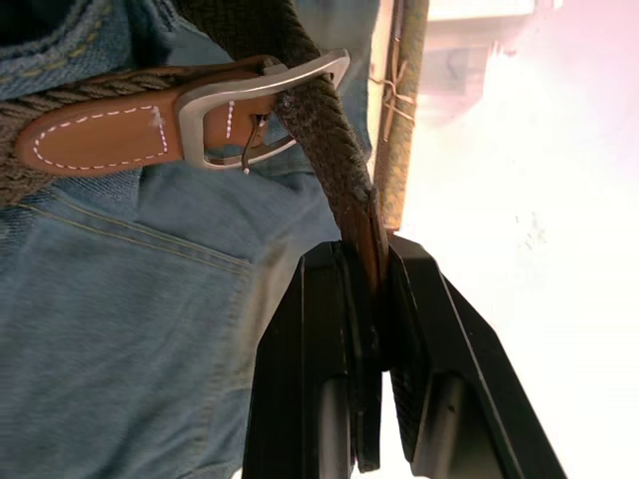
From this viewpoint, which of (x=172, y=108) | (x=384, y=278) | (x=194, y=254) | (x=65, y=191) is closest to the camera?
(x=384, y=278)

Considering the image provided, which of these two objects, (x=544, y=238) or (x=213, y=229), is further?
(x=544, y=238)

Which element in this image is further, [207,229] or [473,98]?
[473,98]

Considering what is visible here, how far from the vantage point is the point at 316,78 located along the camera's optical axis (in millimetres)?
95

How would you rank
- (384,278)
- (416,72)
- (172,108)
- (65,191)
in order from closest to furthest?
(384,278) < (172,108) < (65,191) < (416,72)

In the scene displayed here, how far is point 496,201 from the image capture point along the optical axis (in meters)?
0.622

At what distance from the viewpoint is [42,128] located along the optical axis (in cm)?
9.2

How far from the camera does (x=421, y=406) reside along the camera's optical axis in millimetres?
62

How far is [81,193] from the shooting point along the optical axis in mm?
164

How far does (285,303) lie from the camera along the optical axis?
0.069 meters

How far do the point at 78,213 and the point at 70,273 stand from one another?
0.088 ft

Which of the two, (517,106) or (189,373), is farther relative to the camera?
(517,106)

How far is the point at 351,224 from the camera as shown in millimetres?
82

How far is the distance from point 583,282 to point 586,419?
192 millimetres

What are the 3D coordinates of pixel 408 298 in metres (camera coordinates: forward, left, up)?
(0.068, -0.015, -0.011)

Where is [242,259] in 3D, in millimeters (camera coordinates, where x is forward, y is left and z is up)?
(286, 57, -18)

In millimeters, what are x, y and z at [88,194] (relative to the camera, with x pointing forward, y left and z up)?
(167, 99, 18)

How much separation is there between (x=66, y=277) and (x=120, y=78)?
0.112 m

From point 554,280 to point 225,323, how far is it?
1.693ft

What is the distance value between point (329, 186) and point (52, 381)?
0.531ft

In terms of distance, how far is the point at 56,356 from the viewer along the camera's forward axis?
0.170 meters

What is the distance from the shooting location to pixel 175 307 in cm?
23.4

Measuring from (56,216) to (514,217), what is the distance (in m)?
0.611
